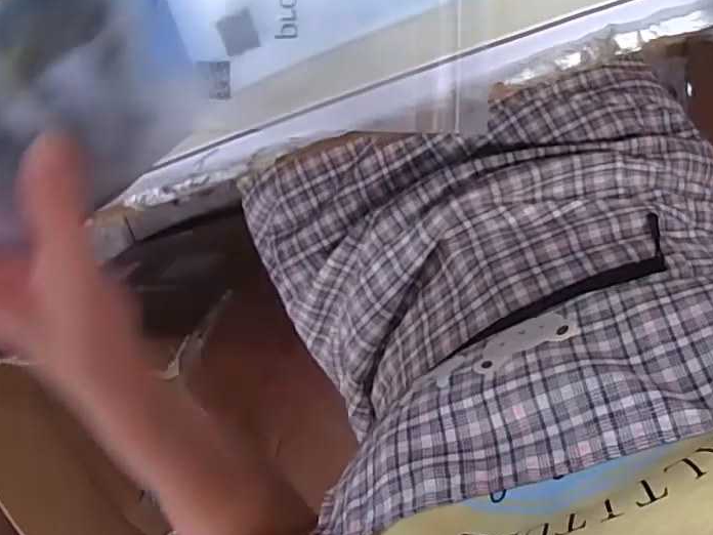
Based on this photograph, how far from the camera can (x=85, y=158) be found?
22.6 cm

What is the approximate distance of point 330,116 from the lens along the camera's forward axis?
331 mm

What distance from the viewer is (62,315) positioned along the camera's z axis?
22.9cm

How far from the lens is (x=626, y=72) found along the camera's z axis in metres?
0.450

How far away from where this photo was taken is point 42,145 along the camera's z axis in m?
0.213

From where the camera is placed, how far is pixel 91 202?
23.6cm

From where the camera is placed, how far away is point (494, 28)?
0.298 meters

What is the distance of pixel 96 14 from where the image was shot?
0.212m
